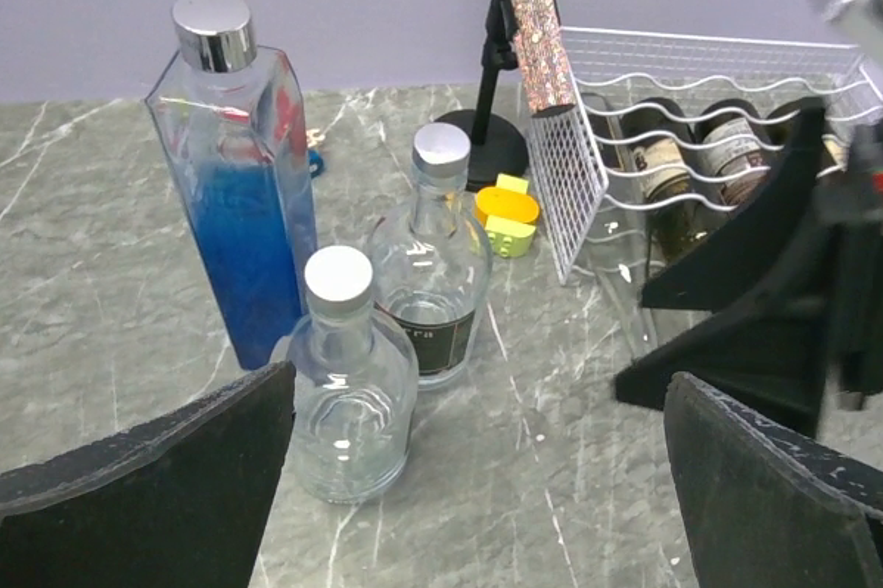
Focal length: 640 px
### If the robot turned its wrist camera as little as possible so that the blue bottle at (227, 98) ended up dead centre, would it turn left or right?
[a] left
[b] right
[a]

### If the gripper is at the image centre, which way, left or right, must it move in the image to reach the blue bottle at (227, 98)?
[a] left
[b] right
[a]

